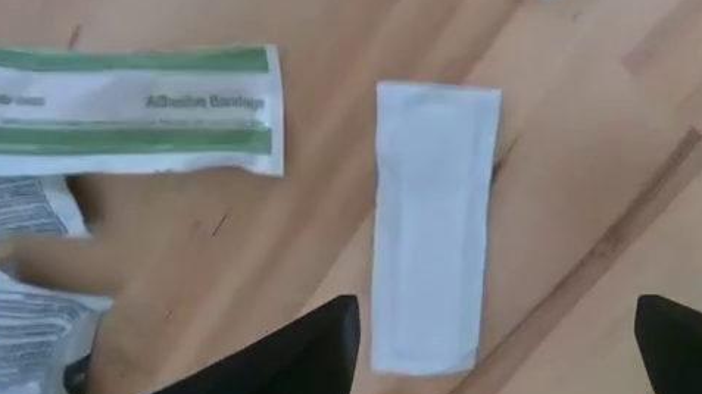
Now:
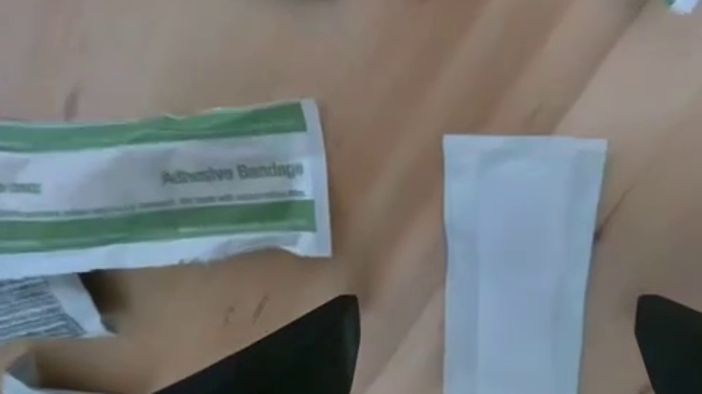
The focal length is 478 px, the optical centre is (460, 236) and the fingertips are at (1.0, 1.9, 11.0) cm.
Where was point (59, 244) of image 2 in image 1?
[53, 150]
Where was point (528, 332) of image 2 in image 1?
[443, 250]
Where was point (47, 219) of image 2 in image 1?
[46, 129]
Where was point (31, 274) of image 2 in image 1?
[28, 173]
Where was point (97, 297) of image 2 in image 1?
[81, 200]
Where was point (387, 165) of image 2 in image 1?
[332, 103]
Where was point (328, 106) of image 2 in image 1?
[287, 53]
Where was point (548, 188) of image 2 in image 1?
[457, 128]
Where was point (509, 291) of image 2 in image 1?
[427, 213]
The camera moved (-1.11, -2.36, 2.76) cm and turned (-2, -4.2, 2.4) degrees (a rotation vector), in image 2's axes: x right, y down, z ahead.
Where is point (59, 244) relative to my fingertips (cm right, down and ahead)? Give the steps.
Match in image 1: (53, 150)
Lens distortion: small
Corrected for the turn = (53, 150) rotated by (2, 4.2, -2.4) degrees = (104, 154)
Disparity in y = 154 - 244 = -90 px
Pixels from centre = 154 - 236 = -82 px
Depth = (focal length * move down - pixels from centre * move ahead) / disparity = (478 * (-2.36) - (-82) * 2.76) / (-90) = (-1128.08 - (-226.32)) / (-90) = -901.76 / (-90) = 10.0 cm
Right of the camera = (x - centre x) * depth / focal length = (59 - 460) * 10.0 / 478 = -8.4 cm
Down from the camera = (y - centre y) * depth / focal length = (244 - 236) * 10.0 / 478 = 0.2 cm
Offset = (right, down, depth) - fingertips = (-8.4, 0.2, 10.0) - (1.0, 1.9, 11.0) = (-9.4, -1.7, -1.0) cm
Between the fingers? no
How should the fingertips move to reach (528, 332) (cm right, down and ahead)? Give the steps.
Match in image 1: (443, 250)
Lens distortion: small
Corrected for the turn = (443, 250) rotated by (2, 4.2, -2.4) degrees = (478, 233)
Disparity in y = 233 - 332 = -99 px
Pixels from centre = 233 - 236 = -3 px
Depth = (focal length * move down - pixels from centre * move ahead) / disparity = (478 * (-2.36) - (-3) * 2.76) / (-99) = (-1128.08 - (-8.28)) / (-99) = -1119.8 / (-99) = 11.3 cm
Right of the camera = (x - centre x) * depth / focal length = (528 - 460) * 11.3 / 478 = 1.6 cm
Down from the camera = (y - centre y) * depth / focal length = (332 - 236) * 11.3 / 478 = 2.3 cm
Offset = (right, down, depth) - fingertips = (1.6, 2.3, 11.3) - (1.0, 1.9, 11.0) = (0.6, 0.4, 0.3) cm
Between the fingers? yes
